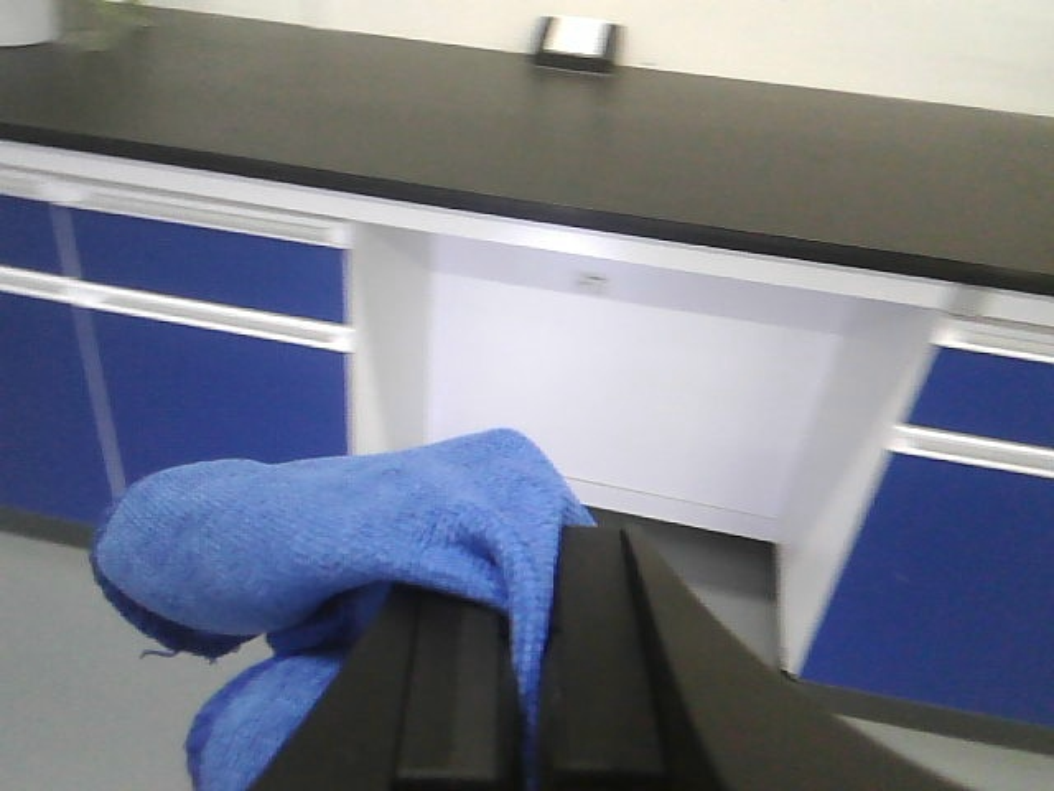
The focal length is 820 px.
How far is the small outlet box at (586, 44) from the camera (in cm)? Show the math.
Actual span ≈ 14.7 cm
Edges: (535, 40), (619, 48)
Apparent span = √((619 − 535)² + (48 − 40)²) = 84 px
Depth = focal length × actual span / apparent span = 820 × 14.7 / 84 = 143.5 cm
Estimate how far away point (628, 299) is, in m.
1.34
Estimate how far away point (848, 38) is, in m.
1.40
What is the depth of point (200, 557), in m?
0.13
